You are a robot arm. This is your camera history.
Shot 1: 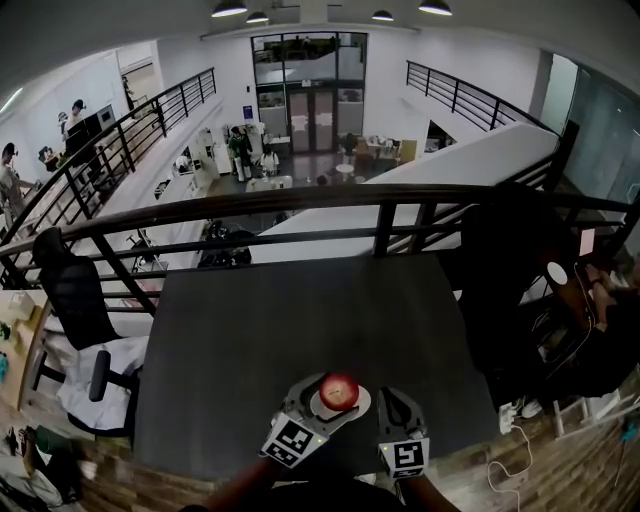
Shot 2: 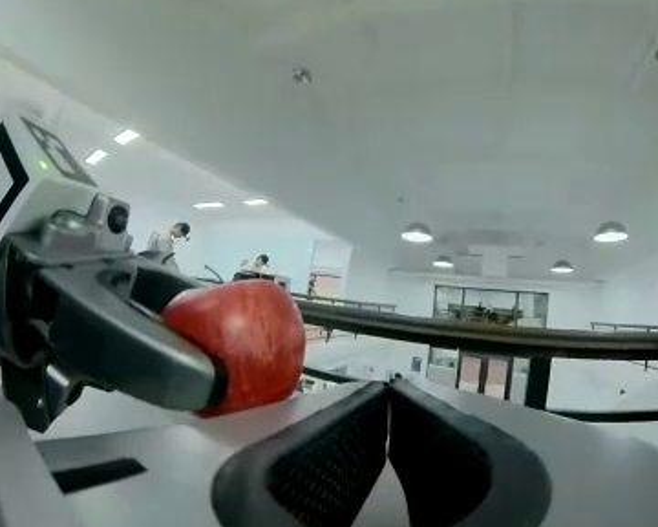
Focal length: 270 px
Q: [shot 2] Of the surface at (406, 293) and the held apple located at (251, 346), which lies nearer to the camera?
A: The held apple located at (251, 346).
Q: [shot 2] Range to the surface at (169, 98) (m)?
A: Approx. 2.65 m.
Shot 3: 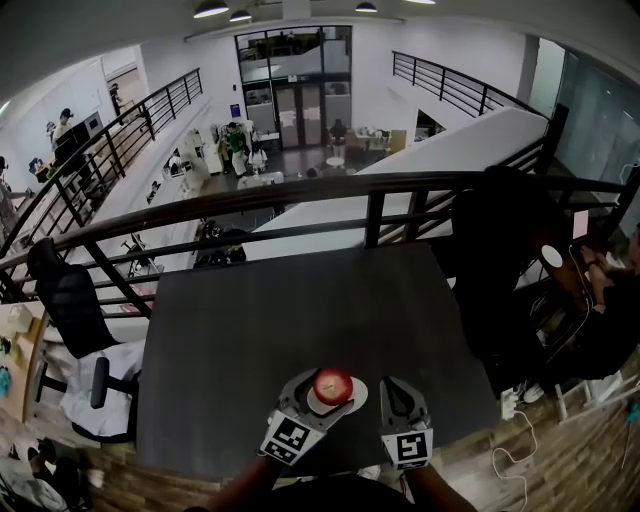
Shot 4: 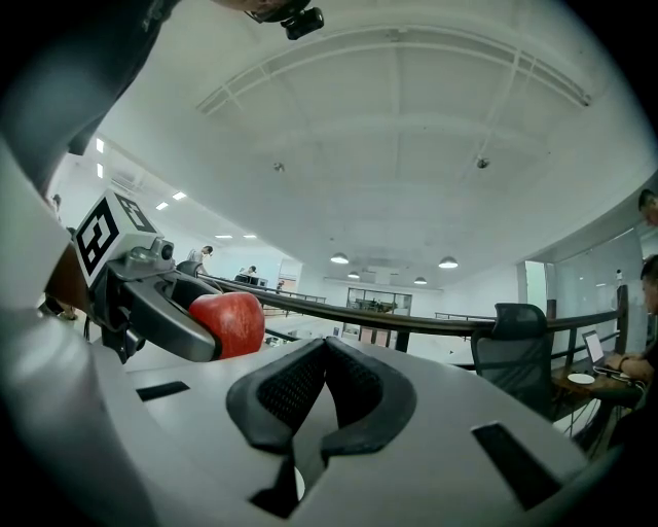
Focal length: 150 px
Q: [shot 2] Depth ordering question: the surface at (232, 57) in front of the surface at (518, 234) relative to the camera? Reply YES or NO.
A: YES.
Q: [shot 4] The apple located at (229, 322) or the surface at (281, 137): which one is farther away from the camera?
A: The surface at (281, 137).
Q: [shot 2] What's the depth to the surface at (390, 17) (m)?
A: Approx. 1.95 m.
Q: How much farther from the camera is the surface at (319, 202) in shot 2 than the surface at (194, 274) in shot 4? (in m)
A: 4.07 m.
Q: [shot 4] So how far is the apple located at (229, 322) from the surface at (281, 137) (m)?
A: Approx. 3.16 m.
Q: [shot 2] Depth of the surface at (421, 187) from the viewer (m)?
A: Approx. 4.57 m.
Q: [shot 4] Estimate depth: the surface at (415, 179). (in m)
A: Approx. 2.67 m.
